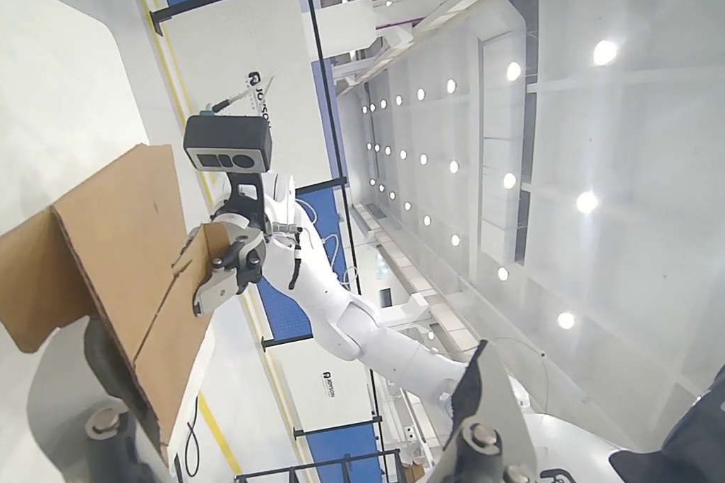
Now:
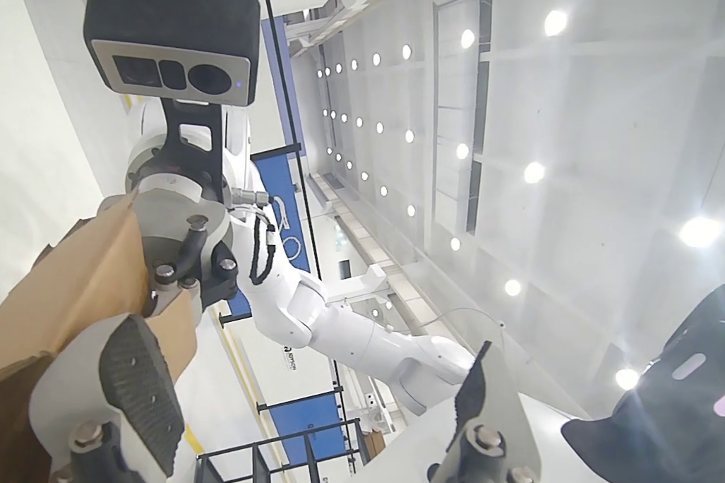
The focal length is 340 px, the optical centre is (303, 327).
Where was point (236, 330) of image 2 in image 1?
[277, 355]
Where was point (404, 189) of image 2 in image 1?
[448, 219]
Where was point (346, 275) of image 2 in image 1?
[387, 303]
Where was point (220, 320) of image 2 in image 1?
[262, 344]
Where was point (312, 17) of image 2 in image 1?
[358, 57]
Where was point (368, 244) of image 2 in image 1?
[410, 273]
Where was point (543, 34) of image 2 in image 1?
[592, 64]
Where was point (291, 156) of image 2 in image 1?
[336, 188]
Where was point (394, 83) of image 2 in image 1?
[439, 117]
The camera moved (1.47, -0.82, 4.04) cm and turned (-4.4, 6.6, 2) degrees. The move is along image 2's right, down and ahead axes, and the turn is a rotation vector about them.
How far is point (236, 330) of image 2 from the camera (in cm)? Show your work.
Match in image 1: (277, 355)
Lens distortion: small
Corrected for the turn = (277, 355) rotated by (4.4, -6.6, -2) degrees = (238, 331)
Disparity in x = 238 - 236 = 2 px, too small to triangulate
Depth: about 368.9 cm
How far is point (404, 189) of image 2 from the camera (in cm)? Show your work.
Match in image 1: (448, 219)
Lens distortion: small
Corrected for the turn = (448, 219) rotated by (4.4, -6.6, -2) degrees = (403, 190)
Disparity in x = 403 - 404 = -1 px, too small to triangulate
Depth: about 592.7 cm
